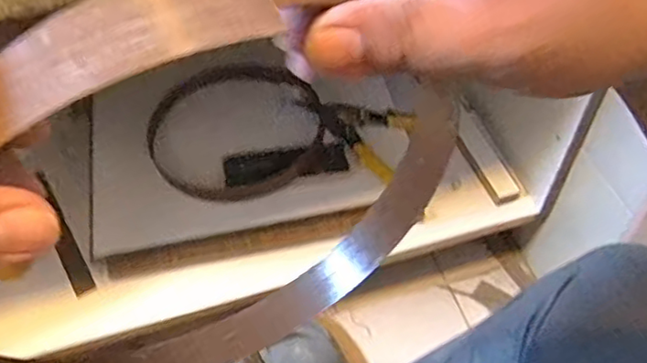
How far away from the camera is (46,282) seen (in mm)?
823

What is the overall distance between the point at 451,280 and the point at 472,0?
0.841 metres

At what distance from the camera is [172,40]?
0.550 ft

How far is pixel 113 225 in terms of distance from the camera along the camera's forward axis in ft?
2.842

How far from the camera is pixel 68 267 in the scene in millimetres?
838

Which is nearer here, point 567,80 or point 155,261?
point 567,80

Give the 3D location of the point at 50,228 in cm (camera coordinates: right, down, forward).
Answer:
(-7.6, 1.3, 17.2)

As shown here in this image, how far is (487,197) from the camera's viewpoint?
0.897m

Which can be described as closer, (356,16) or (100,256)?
(356,16)

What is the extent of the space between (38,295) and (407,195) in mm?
641

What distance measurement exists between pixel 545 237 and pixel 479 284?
0.123 m

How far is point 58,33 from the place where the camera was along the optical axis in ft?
0.574

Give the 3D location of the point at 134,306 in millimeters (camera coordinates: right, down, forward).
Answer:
(-259, 172, 842)

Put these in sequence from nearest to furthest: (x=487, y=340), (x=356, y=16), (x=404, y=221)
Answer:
1. (x=356, y=16)
2. (x=404, y=221)
3. (x=487, y=340)

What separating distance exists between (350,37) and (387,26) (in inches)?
0.47

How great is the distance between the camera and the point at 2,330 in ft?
2.549

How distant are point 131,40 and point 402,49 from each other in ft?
0.260

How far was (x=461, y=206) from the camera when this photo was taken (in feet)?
2.957

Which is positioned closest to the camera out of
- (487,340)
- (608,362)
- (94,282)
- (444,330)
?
(608,362)

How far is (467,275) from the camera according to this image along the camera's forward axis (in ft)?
3.239

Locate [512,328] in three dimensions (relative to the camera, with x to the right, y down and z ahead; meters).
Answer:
(0.189, 0.147, 0.625)

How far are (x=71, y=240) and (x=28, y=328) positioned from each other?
0.439 feet

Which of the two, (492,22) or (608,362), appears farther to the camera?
(608,362)
